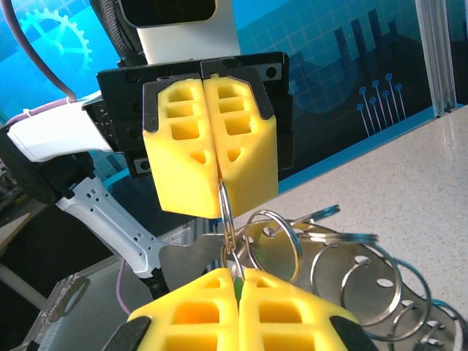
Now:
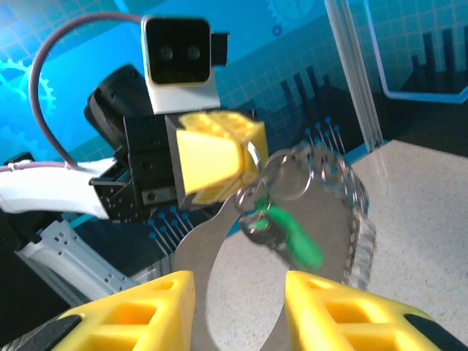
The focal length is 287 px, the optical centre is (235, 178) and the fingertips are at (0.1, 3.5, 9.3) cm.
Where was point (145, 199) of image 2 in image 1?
[138, 168]
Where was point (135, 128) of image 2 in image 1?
[115, 87]
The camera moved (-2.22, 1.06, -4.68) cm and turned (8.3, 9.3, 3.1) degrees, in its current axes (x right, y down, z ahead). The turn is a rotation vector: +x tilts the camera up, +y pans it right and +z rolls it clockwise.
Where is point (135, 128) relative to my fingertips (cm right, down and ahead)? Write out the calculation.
Match in image 1: (115, 87)
Lens distortion: small
With the camera's turn undone = (115, 87) rotated by (-8.3, -9.3, -3.1) degrees = (57, 133)
Parallax in x = 57 - 135 = -78 px
Pixels from centre = 57 - 235 = -178 px
Depth = (focal length * move right - pixels from centre * move ahead) / parallax = (287 * (-2.22) - (-178) * (-4.68)) / (-78) = (-637.14 - 833.04) / (-78) = -1470.18 / (-78) = 18.8 cm
Right of the camera = (x - centre x) * depth / focal length = (135 - 235) * 18.8 / 287 = -6.6 cm
Down from the camera = (y - centre y) * depth / focal length = (128 - 178) * 18.8 / 287 = -3.3 cm
From the fingertips = (right, down, depth) - fingertips = (-6.6, -3.3, 18.8) - (0.1, 3.5, 9.3) = (-6.7, -6.8, 9.5) cm
If I closed now, would that point be between the fingertips? no
